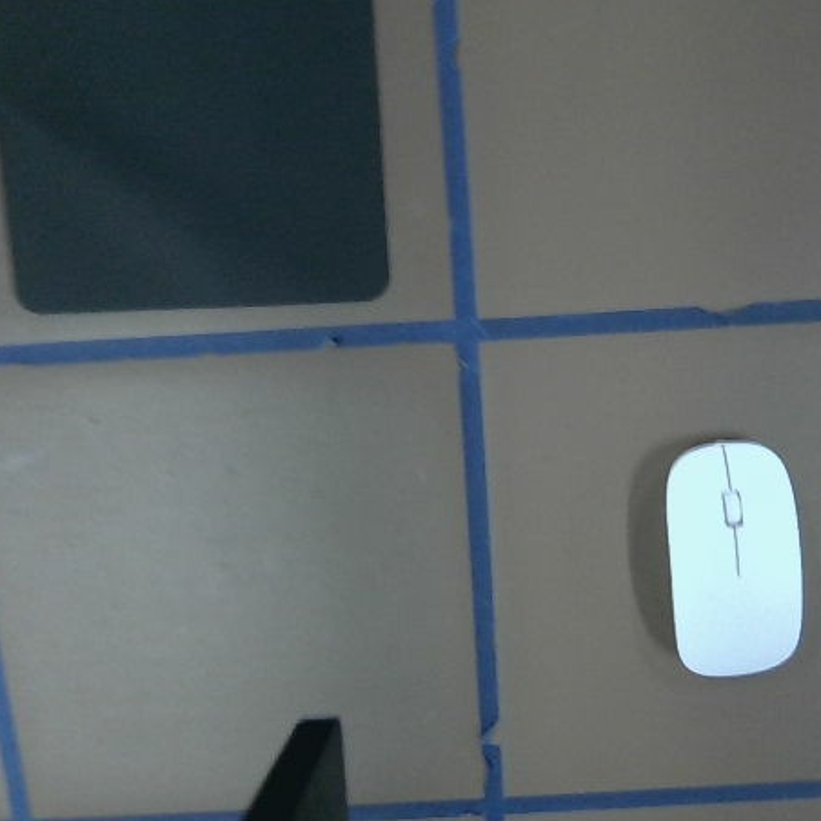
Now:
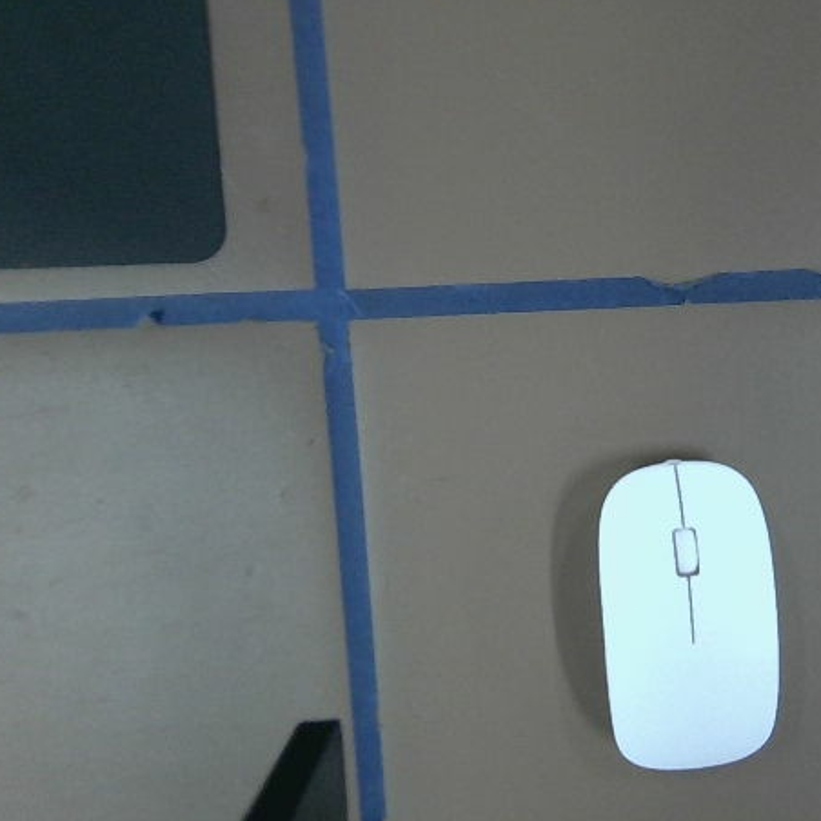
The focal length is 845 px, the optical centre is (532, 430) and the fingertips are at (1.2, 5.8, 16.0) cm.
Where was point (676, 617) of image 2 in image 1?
[725, 557]
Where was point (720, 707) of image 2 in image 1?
[757, 627]
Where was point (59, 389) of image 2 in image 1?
[261, 396]
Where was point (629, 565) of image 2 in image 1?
[690, 518]
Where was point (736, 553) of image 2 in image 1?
[770, 509]
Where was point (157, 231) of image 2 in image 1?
[338, 278]
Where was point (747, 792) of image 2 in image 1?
[778, 695]
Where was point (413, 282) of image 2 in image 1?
[526, 313]
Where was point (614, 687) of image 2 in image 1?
[678, 611]
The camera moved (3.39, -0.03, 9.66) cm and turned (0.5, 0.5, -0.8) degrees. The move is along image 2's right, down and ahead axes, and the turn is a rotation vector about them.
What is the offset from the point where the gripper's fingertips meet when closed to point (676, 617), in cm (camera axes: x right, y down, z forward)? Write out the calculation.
Match in image 1: (725, 557)
Lens distortion: small
With the camera's turn undone = (725, 557) rotated by (-0.5, -0.5, 0.8) degrees = (716, 567)
Disparity in y = 567 - 617 = -50 px
Pixels from centre = 567 - 430 = 137 px
Depth = (focal length · move down - pixels from centre · move ahead) / disparity = (845 · (-0.03) - 137 · 9.66) / (-50) = (-25.35 - 1323.42) / (-50) = -1348.77 / (-50) = 27.0 cm
Right of the camera = (x - centre x) · depth / focal length = (676 - 532) · 27.0 / 845 = 4.6 cm
Down from the camera = (y - centre y) · depth / focal length = (617 - 430) · 27.0 / 845 = 6.0 cm
From the fingertips = (right, down, depth) - fingertips = (4.6, 6.0, 27.0) - (1.2, 5.8, 16.0) = (3.4, 0.2, 11.0) cm
If I closed now, would that point be between the fingertips? no
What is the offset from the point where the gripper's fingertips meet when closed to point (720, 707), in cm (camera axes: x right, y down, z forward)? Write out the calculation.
Match in image 1: (757, 627)
Lens distortion: small
With the camera's turn undone = (757, 627) rotated by (-0.5, -0.5, 0.8) degrees = (747, 637)
Disparity in y = 637 - 707 = -70 px
Pixels from centre = 637 - 430 = 207 px
Depth = (focal length · move down - pixels from centre · move ahead) / disparity = (845 · (-0.03) - 207 · 9.66) / (-70) = (-25.35 - 1999.62) / (-70) = -2024.97 / (-70) = 28.9 cm
Right of the camera = (x - centre x) · depth / focal length = (720 - 532) · 28.9 / 845 = 6.4 cm
Down from the camera = (y - centre y) · depth / focal length = (707 - 430) · 28.9 / 845 = 9.5 cm
From the fingertips = (right, down, depth) - fingertips = (6.4, 9.5, 28.9) - (1.2, 5.8, 16.0) = (5.2, 3.7, 12.9) cm
If I closed now, would that point be between the fingertips? no
